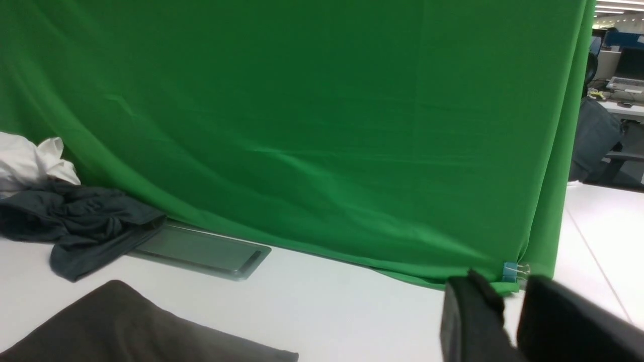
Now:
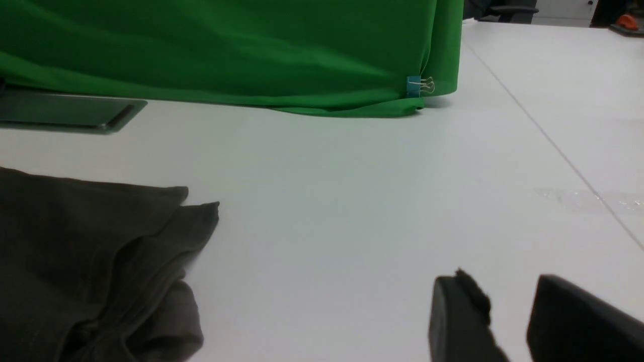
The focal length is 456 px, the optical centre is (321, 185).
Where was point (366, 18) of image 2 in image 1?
[470, 209]
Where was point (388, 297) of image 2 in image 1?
out of view
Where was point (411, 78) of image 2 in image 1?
[508, 264]
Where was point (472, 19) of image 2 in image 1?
[576, 181]
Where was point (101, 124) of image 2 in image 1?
[234, 270]
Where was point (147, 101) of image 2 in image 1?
[270, 248]
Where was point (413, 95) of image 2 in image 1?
[509, 280]
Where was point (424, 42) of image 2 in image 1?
[523, 236]
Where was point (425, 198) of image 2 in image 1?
out of view
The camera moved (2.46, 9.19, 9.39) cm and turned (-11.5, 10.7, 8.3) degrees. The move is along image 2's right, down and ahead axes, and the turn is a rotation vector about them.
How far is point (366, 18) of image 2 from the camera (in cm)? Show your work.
Same point in image 1: (470, 209)
Lens distortion: small
Corrected for the turn = (470, 209) rotated by (11.5, -10.7, -8.3) degrees = (377, 103)
Shift in y = 103 - 18 = 85 px
Pixels from centre = 103 - 185 = -82 px
Depth = (focal length * move down - pixels from centre * move ahead) / shift = (456 * 9.19 - (-82) * 9.39) / 85 = (4190.64 - (-769.98)) / 85 = 4960.62 / 85 = 58.4 cm
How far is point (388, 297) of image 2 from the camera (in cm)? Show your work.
Same point in image 1: out of view, so can't triangulate
Depth by eye ~ 34.1 cm
